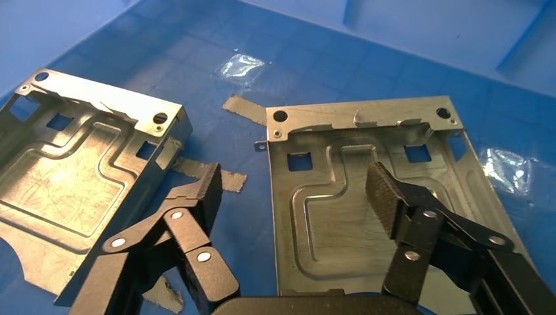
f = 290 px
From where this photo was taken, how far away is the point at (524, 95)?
approximately 0.325 meters

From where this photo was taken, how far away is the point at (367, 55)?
approximately 0.350 meters

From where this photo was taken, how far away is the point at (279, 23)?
approximately 0.375 meters

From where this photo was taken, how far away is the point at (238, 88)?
approximately 0.308 meters

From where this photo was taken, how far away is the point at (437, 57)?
approximately 0.348 meters

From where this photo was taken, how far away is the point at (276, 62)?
approximately 0.333 meters

